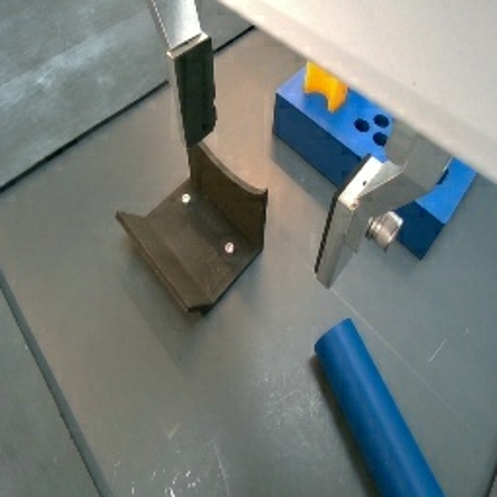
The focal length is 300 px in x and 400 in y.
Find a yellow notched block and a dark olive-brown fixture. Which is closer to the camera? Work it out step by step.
Yellow notched block: at (321, 88), depth ≈ 38.4 cm
Dark olive-brown fixture: at (195, 243), depth ≈ 33.8 cm
Depths: 33.8 < 38.4
Answer: dark olive-brown fixture
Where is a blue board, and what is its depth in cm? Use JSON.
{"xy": [340, 138], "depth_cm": 35.1}
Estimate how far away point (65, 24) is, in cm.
40.5
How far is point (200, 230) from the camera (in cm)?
34.7
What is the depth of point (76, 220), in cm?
36.1
